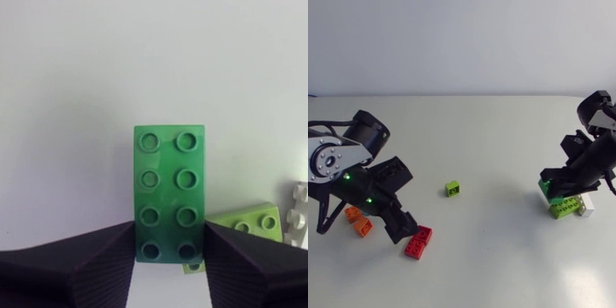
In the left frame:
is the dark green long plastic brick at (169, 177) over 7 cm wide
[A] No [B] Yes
[A]
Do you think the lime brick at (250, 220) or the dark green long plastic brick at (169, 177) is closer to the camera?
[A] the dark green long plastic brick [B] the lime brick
[A]
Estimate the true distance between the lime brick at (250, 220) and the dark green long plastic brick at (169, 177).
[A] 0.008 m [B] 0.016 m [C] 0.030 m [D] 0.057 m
[D]
